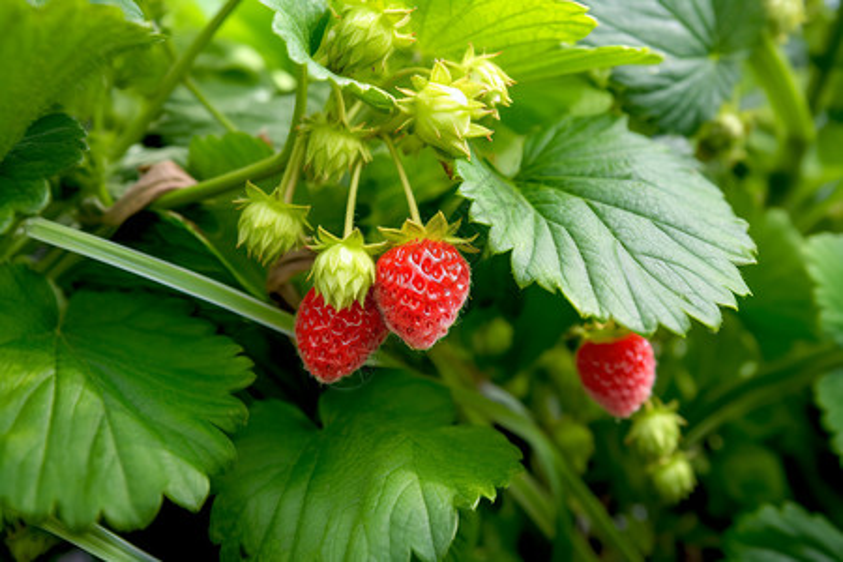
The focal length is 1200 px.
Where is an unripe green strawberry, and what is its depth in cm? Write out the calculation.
Pixel: (444, 111)
Opposite edges: (414, 77), (469, 156)
Apparent span = √((469 − 414)² + (156 − 77)²) = 96 px
True span ≈ 1.9 cm
Depth = focal length × true span ÷ apparent span = 1200 × 1.9 ÷ 96 = 23.8 cm
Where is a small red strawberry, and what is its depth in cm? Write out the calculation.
Pixel: (422, 281)
Opposite edges: (413, 347), (437, 214)
Apparent span = √((437 − 413)² + (347 − 214)²) = 135 px
True span ≈ 2.7 cm
Depth = focal length × true span ÷ apparent span = 1200 × 2.7 ÷ 135 = 24.0 cm
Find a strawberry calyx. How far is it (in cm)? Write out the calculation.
Pixel: (429, 233)
Opposite edges: (379, 229), (476, 236)
Apparent span = √((476 − 379)² + (236 − 229)²) = 97 px
True span ≈ 2.0 cm
Depth = focal length × true span ÷ apparent span = 1200 × 2.0 ÷ 97 = 24.7 cm
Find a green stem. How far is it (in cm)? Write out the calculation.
Pixel: (162, 272)
Opposite edges: (27, 221), (293, 325)
Apparent span = √((293 − 27)² + (325 − 221)²) = 286 px
True span ≈ 6.3 cm
Depth = focal length × true span ÷ apparent span = 1200 × 6.3 ÷ 286 = 26.4 cm
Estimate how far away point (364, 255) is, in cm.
24.4
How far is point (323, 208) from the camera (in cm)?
28.9
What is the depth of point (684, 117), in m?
0.337
